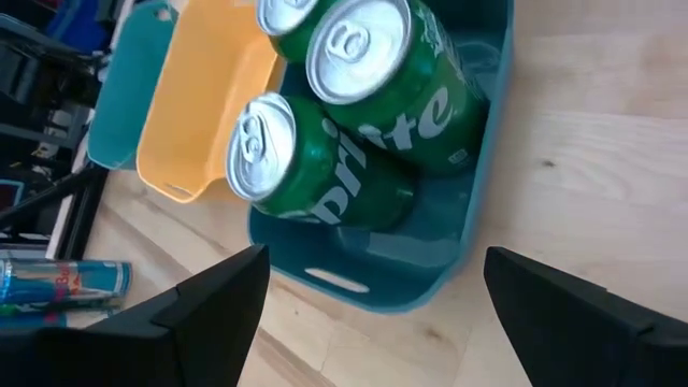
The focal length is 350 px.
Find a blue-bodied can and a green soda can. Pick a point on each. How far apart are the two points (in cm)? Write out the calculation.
Blue-bodied can: at (56, 283), depth ≈ 42.3 cm
Green soda can: at (316, 177), depth ≈ 17.1 cm
Difference in the image plane ≈ 36.1 cm
Depth difference = 42.3 − 17.1 = 25.2 cm
Straight-line distance = √(difference in the image plane² + depth difference²) = √(36.1² + 25.2²) = 44.0 cm
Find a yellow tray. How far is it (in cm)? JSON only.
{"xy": [223, 68], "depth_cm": 39.9}
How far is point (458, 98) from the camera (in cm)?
16.9
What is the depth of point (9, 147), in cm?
224.5
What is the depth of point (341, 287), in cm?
19.8
